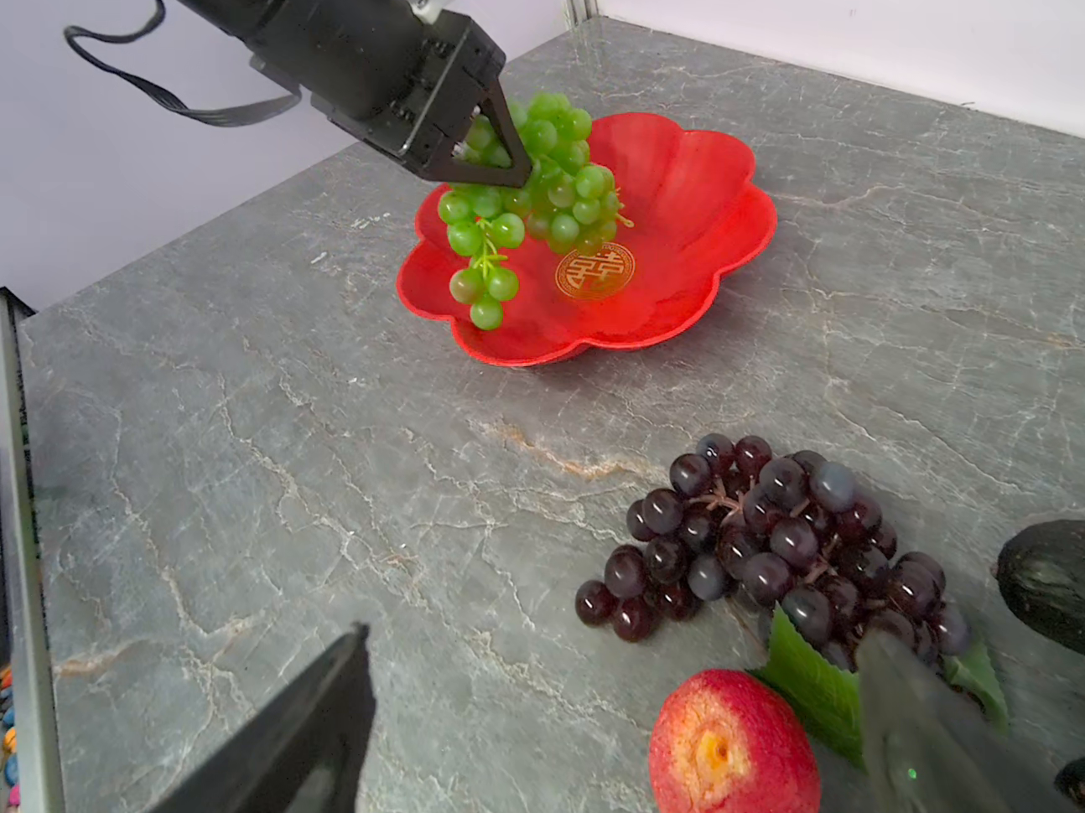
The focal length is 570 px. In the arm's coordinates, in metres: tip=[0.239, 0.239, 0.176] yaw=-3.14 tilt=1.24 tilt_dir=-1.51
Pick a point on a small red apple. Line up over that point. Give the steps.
Small red apple: at (733, 766)
Going straight down, the gripper lands at: (668, 791)
Gap right in the image ≈ 0.021 m
Gap up in the image ≈ 0.005 m
Image right, in the arm's axes = (cos(yaw), sin(yaw)) = (cos(-3.14), sin(-3.14)) = (-1.000, -0.002)
Image up, in the arm's axes = (-sin(yaw), cos(yaw)) = (0.002, -1.000)
Move = gap right × image right + gap up × image up = 0.021 × (-1.000, -0.002) + 0.005 × (0.002, -1.000) = (-0.021, -0.005) m
Target = tip + move = (0.239, 0.239) + (-0.021, -0.005) = (0.218, 0.234) m
Length of the move = √((-0.021)² + (-0.005)²) = 0.022 m
Lined up before the move (within 0.02 m)? 0.022 ≥ 0.02, so no
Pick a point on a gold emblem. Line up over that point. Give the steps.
Gold emblem: at (593, 269)
Going straight down, the gripper lands at: (668, 791)
Gap right in the image ≈ -0.035 m
Gap up in the image ≈ 0.300 m
Image right, in the arm's axes = (cos(yaw), sin(yaw)) = (cos(-3.14), sin(-3.14)) = (-1.000, -0.002)
Image up, in the arm's axes = (-sin(yaw), cos(yaw)) = (0.002, -1.000)
Move = gap right × image right + gap up × image up = -0.035 × (-1.000, -0.002) + 0.300 × (0.002, -1.000) = (0.036, -0.300) m
Target = tip + move = (0.239, 0.239) + (0.036, -0.300) = (0.275, -0.061) m
Length of the move = √(0.036² + (-0.300)²) = 0.302 m
Lined up before the move (within 0.02 m)? 0.302 ≥ 0.02, so no
